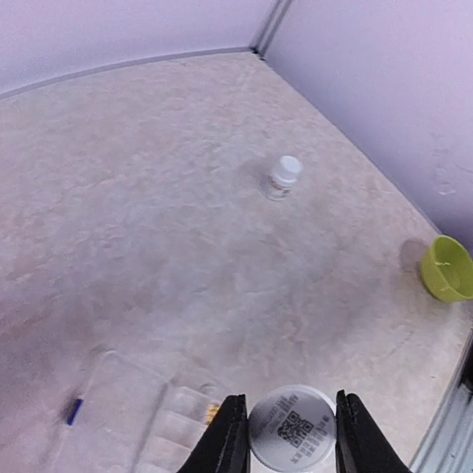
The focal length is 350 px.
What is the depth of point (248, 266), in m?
0.392
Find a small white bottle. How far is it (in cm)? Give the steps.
Position in the image: (287, 169)
Edge pixels: (269, 198), (295, 157)
Size in the image = √((295 − 269)² + (198 − 157)²) = 49 px
Actual size ≈ 6.5 cm
Depth = focal length × actual size ÷ size in the image = 350 × 6.5 ÷ 49 = 46.4 cm
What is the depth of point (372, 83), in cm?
65.7
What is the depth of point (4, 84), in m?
0.363
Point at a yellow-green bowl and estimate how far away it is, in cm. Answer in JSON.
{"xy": [450, 256], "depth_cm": 53.7}
